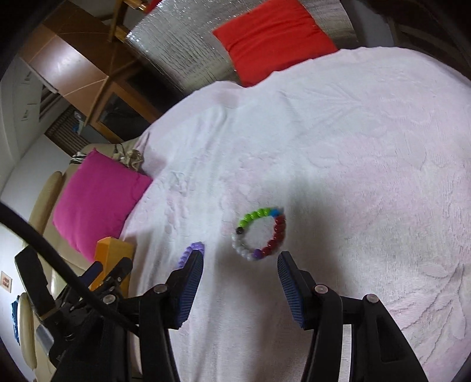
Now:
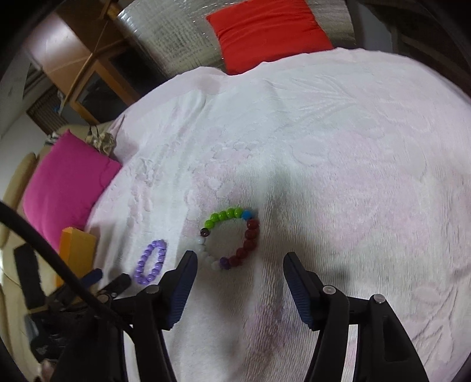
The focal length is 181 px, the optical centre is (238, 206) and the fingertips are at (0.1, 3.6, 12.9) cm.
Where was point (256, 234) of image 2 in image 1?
[283, 227]
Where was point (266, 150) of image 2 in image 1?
[286, 157]
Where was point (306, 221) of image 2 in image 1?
[323, 214]
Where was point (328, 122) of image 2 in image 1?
[337, 127]
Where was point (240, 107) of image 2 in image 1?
[260, 120]
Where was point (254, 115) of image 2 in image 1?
[273, 126]
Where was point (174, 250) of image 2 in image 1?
[212, 249]
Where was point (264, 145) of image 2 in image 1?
[284, 153]
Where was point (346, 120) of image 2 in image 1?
[352, 123]
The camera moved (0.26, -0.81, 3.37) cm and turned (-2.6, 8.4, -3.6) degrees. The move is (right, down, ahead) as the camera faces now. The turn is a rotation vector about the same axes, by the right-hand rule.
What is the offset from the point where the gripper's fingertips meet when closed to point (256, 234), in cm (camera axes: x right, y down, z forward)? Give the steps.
In image 1: (283, 227)
Lens distortion: too large to triangulate
Depth by eye ≈ 15.3 cm
Right of the camera = (x − centre x) × depth / focal length = (256 − 238) × 15.3 / 181 = 1.5 cm
Down from the camera = (y − centre y) × depth / focal length = (234 − 206) × 15.3 / 181 = 2.4 cm
Offset = (right, down, depth) − fingertips = (1.5, 2.4, 15.3) − (0.1, 3.6, 12.9) = (1.4, -1.2, 2.4) cm
Would closing now pinch that exact spot? no
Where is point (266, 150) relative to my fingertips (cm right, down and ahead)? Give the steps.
In image 1: (286, 157)
Lens distortion: small
Without the rotation = (286, 157) rotated by (2.6, -8.4, 3.6) degrees = (262, 152)
Parallax in x = 262 − 266 = -4 px, too small to triangulate
Depth by eye ≈ 19.2 cm
Right of the camera ≈ 3.1 cm
Down from the camera ≈ -6.3 cm
Offset = (right, down, depth) − fingertips = (3.1, -6.3, 19.2) − (0.1, 3.6, 12.9) = (3.0, -9.9, 6.3) cm
Would closing now pinch that exact spot? no
